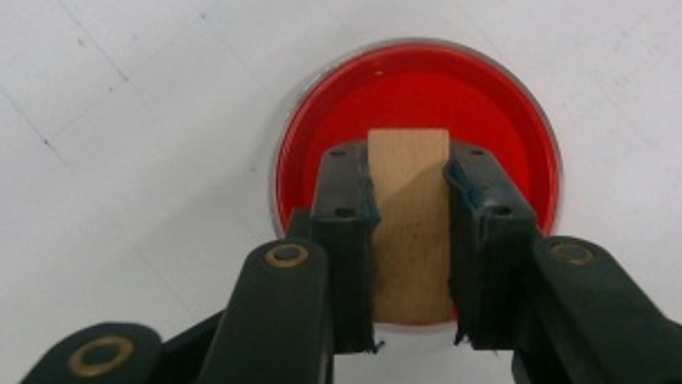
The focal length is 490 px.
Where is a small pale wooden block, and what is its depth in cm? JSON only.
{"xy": [407, 151], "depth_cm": 9.7}
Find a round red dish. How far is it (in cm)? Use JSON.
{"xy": [427, 84], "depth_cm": 13.2}
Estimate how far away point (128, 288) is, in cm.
14.3
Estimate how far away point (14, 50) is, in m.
0.144
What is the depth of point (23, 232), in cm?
14.3
